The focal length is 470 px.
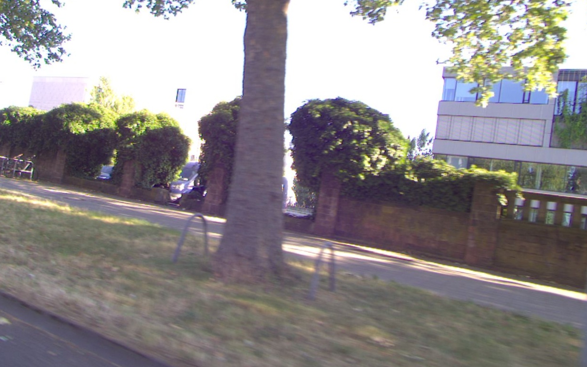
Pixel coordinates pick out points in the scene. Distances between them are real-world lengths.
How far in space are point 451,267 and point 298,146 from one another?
20.8 feet

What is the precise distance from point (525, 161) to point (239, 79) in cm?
4385

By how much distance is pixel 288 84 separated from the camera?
266 inches

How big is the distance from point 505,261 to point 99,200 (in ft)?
43.6

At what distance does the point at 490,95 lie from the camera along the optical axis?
14866mm

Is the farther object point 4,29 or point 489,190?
point 4,29

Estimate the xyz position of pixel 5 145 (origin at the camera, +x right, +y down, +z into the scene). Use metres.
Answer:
(-15.62, -1.96, 24.33)

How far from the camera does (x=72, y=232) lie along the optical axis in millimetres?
8392

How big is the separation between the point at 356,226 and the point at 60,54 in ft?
42.7

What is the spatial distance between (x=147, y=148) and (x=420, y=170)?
11641mm

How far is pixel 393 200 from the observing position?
14945 millimetres

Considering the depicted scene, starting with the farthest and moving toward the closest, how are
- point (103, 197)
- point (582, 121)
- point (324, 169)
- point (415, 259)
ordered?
point (582, 121)
point (103, 197)
point (324, 169)
point (415, 259)

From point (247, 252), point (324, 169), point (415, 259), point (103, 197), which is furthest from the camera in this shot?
point (103, 197)

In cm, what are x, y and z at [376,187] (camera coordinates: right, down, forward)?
(263, 11, 1523)

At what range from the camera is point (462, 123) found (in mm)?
47314

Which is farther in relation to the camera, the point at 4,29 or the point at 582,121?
the point at 582,121

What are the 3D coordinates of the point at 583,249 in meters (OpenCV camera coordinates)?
(7.40, 1.63, 12.67)

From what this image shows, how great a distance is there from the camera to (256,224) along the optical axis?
253 inches

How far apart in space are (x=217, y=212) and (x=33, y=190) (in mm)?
6752

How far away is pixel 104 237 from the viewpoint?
8.20 m

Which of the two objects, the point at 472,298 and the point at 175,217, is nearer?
the point at 472,298

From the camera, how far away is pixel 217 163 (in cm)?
1785

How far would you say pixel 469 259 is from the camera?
13.7m
